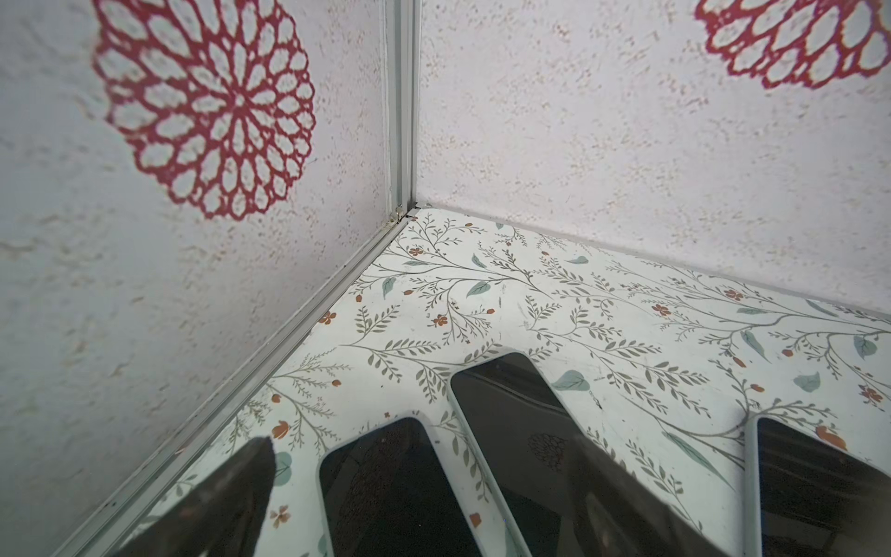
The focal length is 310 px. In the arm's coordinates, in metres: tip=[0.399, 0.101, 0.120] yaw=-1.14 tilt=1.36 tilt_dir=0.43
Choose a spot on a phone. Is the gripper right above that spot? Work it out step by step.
Phone: at (388, 497)
Going straight down, the gripper lands: below the picture
Error right in the picture ≈ -0.016 m
Error up in the picture ≈ 0.024 m
Picture right, in the arm's axes = (cos(yaw), sin(yaw)) = (cos(-1.14), sin(-1.14)) = (0.418, -0.909)
Picture up, in the arm's axes = (-sin(yaw), cos(yaw)) = (0.909, 0.418)
Move = error right × picture right + error up × picture up = -0.016 × (0.418, -0.909) + 0.024 × (0.909, 0.418) = (0.015, 0.025) m
New position = tip + move = (0.399, 0.101) + (0.015, 0.025) = (0.414, 0.126) m
Distance to move = √(0.015² + 0.025²) = 0.029 m
Lined up (within 0.02 m)? 0.029 ≥ 0.02, so no
